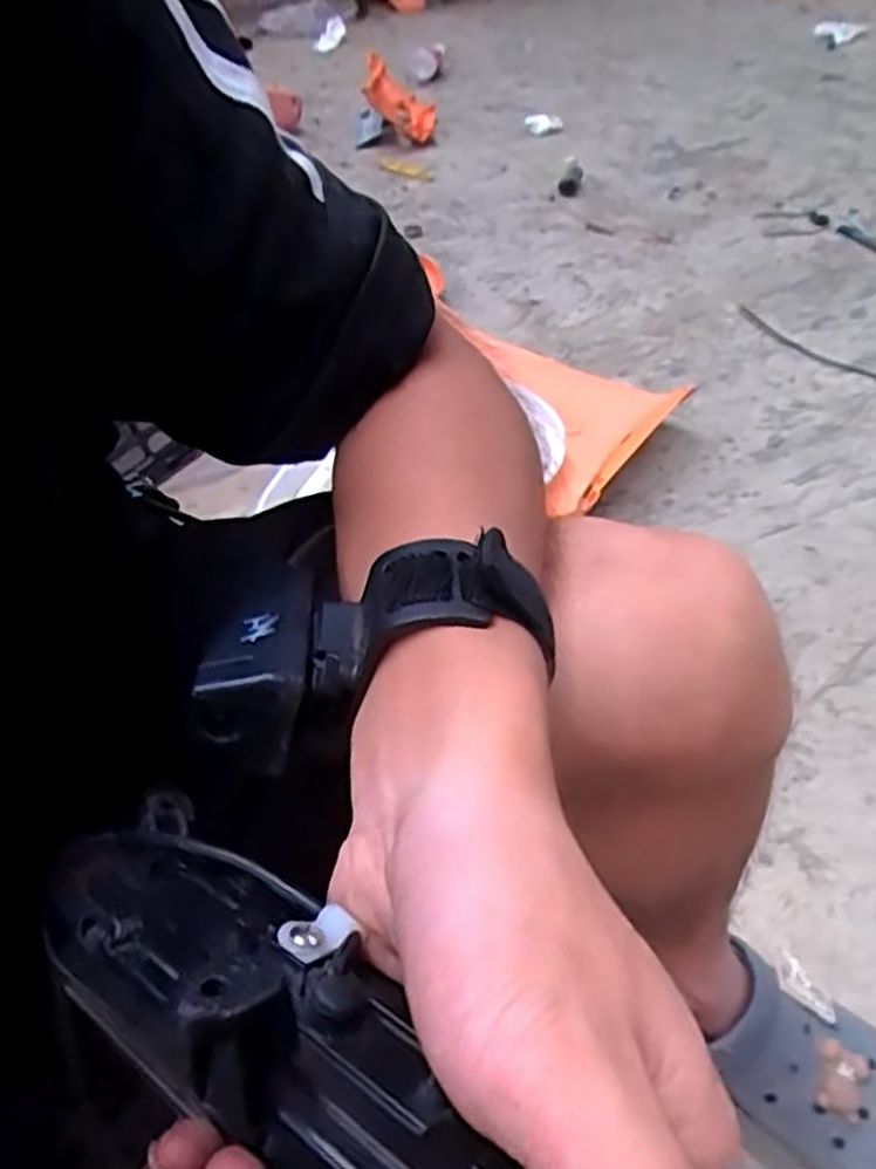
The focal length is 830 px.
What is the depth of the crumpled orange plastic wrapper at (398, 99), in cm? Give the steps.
Edges: (367, 74), (434, 135)
Actual size ~ 18.1 cm
Size in the image = sqrt((434 - 367)**2 + (135 - 74)**2) = 91 px
Distance = focal length * actual size / size in the image = 830 * 18.1 / 91 = 165.1 cm
